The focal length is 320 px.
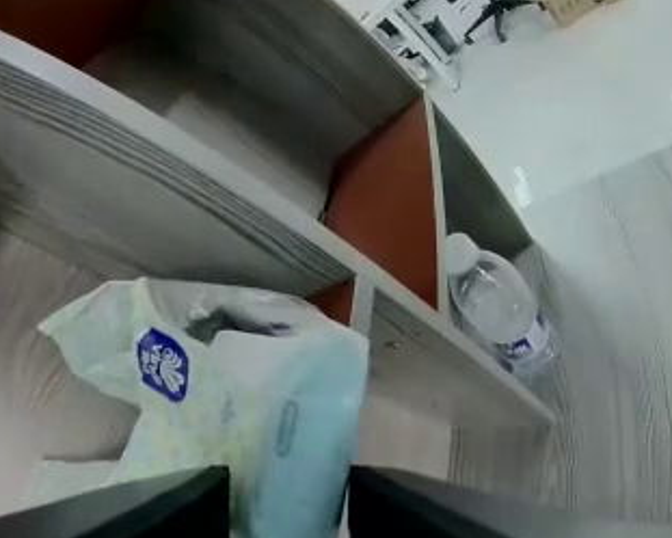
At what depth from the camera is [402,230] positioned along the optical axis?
0.769 ft

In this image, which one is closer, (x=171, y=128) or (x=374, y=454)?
(x=171, y=128)

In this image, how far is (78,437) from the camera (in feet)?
0.444

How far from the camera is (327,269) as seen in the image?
0.137 metres

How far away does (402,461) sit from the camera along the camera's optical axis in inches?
12.09

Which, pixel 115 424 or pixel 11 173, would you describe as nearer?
pixel 11 173

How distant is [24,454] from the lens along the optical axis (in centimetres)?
11.1

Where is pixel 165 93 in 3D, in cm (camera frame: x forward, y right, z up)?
(25.8, -14.8, 16.4)

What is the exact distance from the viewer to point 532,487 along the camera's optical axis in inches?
11.11

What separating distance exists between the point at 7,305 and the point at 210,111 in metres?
0.240

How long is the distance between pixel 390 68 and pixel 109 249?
11.49 inches

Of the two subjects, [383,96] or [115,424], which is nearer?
[115,424]

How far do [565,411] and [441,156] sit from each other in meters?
0.315

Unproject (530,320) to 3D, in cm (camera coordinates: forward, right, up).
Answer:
(29.0, 18.6, -4.5)

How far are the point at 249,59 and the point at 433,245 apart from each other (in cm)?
26.1

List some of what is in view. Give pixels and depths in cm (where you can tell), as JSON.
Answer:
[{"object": "pack", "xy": [247, 396]}, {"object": "divider", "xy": [409, 335], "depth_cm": 17.9}]

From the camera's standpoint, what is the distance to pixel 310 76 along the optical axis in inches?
12.28

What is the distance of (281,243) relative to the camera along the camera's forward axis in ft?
0.419
